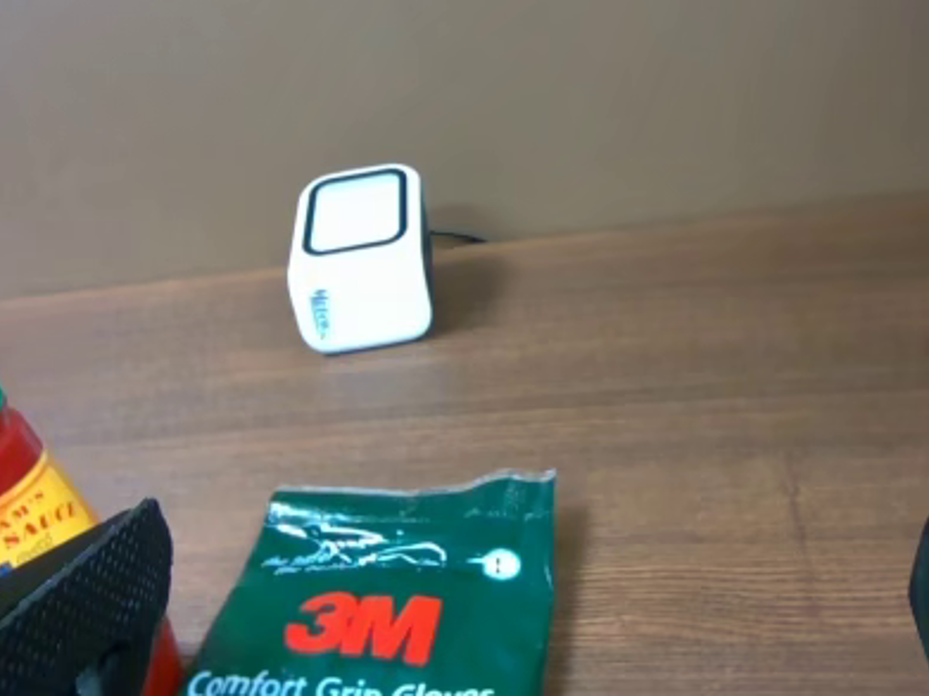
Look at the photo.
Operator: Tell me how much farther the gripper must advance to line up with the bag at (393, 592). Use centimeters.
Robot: Approximately 15.2 centimeters.
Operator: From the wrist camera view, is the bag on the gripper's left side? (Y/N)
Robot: Y
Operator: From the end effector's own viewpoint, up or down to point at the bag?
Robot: I'd say down.
